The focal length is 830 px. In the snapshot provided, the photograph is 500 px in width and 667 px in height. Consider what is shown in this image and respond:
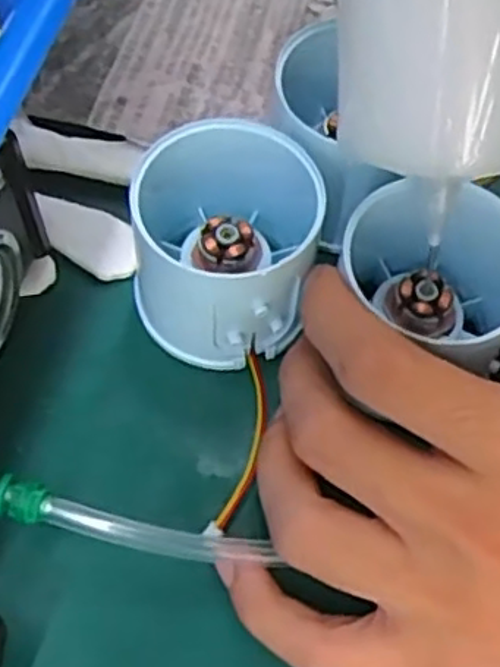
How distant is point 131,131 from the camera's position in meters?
0.28

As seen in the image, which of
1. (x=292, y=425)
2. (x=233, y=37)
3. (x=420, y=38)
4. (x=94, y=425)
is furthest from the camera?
(x=233, y=37)

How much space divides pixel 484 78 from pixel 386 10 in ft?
0.09

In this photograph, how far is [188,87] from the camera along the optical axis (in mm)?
291

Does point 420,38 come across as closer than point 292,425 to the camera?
Yes

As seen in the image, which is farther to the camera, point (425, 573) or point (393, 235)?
point (393, 235)

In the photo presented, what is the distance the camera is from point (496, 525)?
18.3 centimetres

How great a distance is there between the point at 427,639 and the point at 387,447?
0.04 m

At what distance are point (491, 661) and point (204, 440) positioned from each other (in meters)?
0.10

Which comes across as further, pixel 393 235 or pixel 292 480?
pixel 393 235

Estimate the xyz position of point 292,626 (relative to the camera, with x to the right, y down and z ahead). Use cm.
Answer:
(1.0, 7.1, 20.3)

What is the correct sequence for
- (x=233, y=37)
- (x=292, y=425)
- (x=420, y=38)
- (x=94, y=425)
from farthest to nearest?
1. (x=233, y=37)
2. (x=94, y=425)
3. (x=292, y=425)
4. (x=420, y=38)

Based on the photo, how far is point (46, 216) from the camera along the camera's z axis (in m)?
0.26

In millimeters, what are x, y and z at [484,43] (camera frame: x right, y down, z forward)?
(52, -65, 180)

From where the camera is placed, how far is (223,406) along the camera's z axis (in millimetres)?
246

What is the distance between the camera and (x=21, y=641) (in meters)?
0.21

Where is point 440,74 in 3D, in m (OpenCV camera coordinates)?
(0.043, -0.059, 0.183)

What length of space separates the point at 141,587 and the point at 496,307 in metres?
0.13

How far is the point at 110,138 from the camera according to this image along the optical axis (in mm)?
278

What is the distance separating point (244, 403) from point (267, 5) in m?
0.17

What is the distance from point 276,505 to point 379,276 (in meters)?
0.09

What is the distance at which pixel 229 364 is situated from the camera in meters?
0.25

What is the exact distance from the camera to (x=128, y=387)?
9.77 inches
